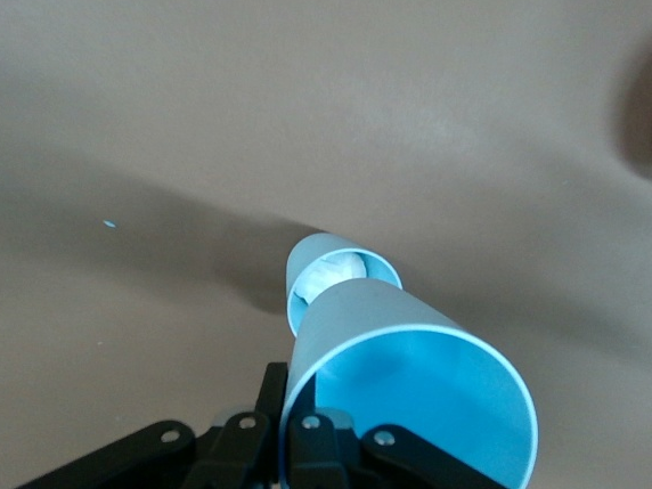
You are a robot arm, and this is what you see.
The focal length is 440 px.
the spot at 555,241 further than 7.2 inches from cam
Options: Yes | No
Yes
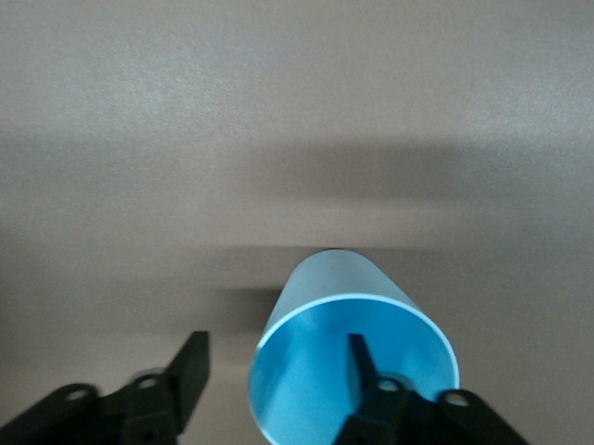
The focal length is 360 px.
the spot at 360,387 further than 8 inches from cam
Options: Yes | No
No
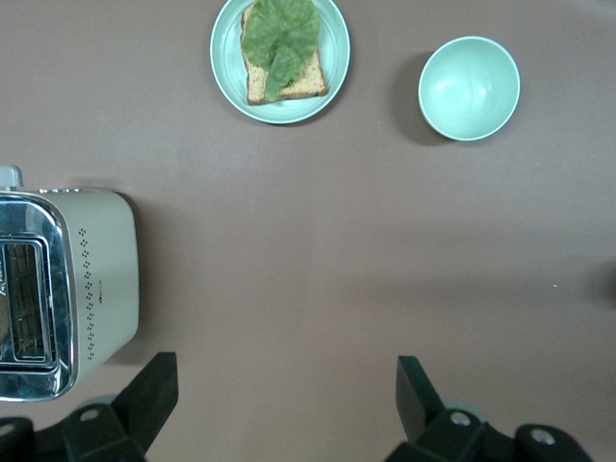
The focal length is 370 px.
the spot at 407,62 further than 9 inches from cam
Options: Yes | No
Yes
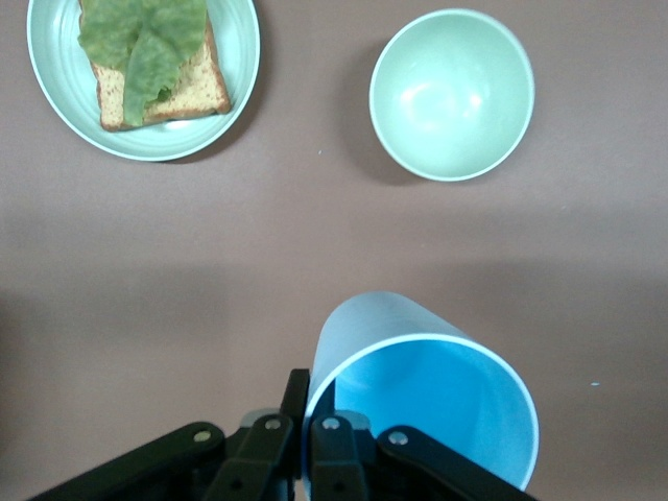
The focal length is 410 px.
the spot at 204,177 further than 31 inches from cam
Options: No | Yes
No
